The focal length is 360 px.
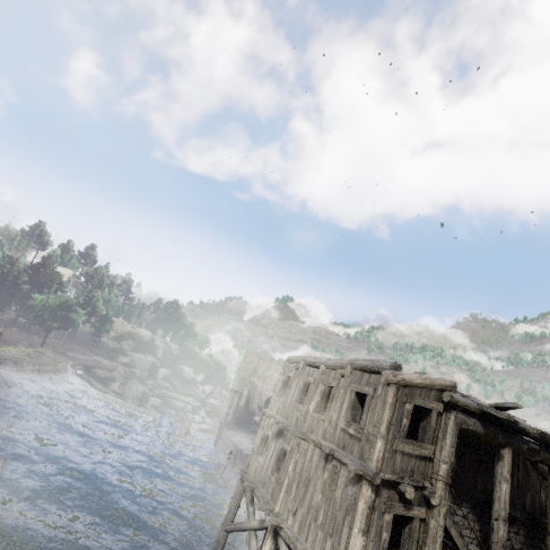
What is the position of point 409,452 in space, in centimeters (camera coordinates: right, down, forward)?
(378, 500, 1017)

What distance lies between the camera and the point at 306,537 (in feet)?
36.2

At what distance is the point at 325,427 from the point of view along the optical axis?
12.7 meters

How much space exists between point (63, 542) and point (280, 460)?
1028 cm

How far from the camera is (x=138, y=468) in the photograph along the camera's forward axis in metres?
28.6

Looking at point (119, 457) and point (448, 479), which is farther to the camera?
point (119, 457)

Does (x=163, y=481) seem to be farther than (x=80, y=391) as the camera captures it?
No

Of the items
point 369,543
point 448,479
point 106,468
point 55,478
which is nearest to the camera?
point 369,543

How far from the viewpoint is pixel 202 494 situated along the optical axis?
27.1 m

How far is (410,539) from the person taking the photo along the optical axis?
970cm

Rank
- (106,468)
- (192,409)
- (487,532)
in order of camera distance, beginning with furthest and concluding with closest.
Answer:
1. (192,409)
2. (106,468)
3. (487,532)

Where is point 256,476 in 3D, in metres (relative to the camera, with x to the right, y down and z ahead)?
(-0.76, 8.84, 16.05)

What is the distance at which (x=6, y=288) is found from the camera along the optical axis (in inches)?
2876

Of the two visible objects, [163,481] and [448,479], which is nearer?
[448,479]

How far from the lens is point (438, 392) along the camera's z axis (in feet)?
35.9

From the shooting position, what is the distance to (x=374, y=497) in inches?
375

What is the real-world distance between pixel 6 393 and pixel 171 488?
1924 centimetres

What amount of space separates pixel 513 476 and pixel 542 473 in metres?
1.41

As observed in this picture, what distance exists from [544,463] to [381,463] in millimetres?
6032

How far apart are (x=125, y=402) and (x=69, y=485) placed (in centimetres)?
3357

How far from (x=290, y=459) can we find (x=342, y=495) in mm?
3981

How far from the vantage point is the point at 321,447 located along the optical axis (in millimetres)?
12163

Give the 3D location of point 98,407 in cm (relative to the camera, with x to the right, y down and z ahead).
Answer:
(-2131, 1620, 4483)
